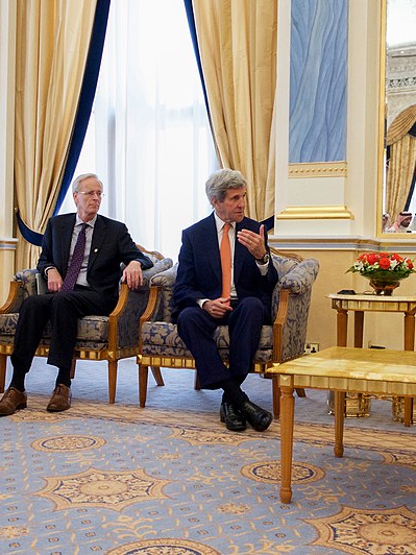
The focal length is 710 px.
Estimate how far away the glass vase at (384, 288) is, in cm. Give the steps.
Endpoints: (368, 283), (399, 285)
Real span: about 17.1 cm
Apparent span = sqrt((399 - 368)^2 + (285 - 283)^2) = 31 px
Distance = focal length * real span / apparent span = 710 * 17.1 / 31 = 391.6 cm
